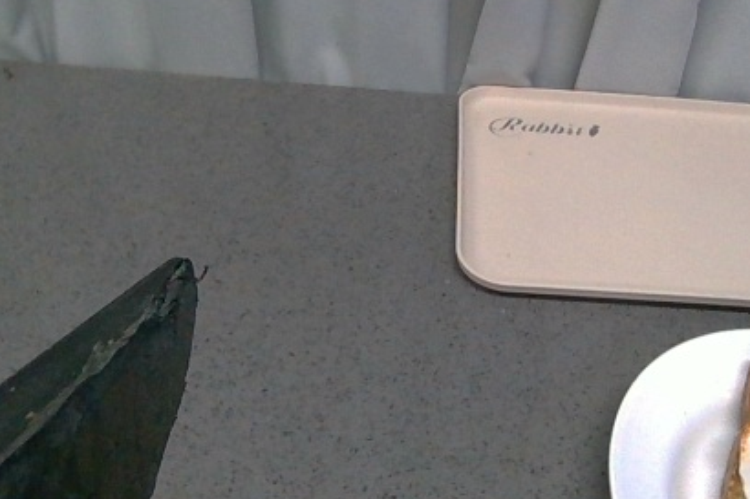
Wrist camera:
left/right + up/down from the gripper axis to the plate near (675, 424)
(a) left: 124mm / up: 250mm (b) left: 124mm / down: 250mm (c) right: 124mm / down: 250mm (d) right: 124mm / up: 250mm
c
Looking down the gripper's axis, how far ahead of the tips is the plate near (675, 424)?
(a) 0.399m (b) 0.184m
b
